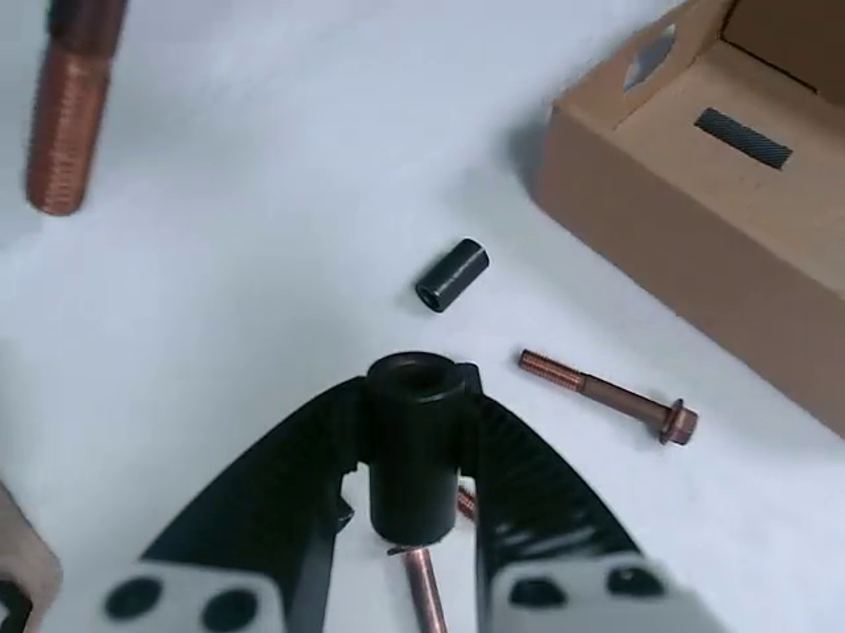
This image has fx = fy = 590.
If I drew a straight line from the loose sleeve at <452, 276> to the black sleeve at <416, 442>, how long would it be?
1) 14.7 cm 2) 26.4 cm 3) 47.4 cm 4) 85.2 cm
1
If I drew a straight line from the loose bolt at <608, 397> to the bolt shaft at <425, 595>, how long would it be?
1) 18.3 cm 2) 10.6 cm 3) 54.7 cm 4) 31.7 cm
2
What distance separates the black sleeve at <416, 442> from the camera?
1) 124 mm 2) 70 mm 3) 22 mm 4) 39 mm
1
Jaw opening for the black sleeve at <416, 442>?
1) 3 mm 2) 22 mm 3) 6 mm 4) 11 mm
2
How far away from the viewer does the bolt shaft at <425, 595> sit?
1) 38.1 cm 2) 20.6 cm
2
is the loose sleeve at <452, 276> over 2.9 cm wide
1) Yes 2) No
2
